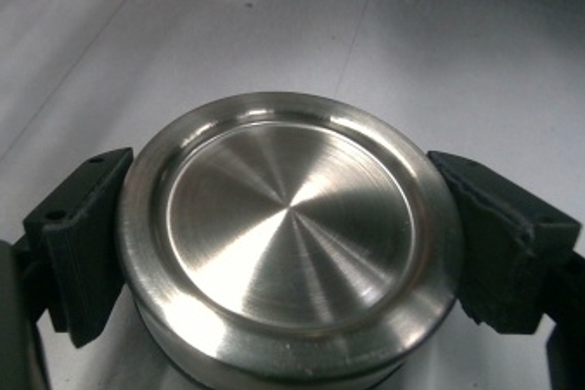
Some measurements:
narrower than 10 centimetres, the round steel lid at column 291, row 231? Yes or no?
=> Yes
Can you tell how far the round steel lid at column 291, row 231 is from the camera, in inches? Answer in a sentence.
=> The estimated depth of the round steel lid at column 291, row 231 from the camera is 3.0 inches.
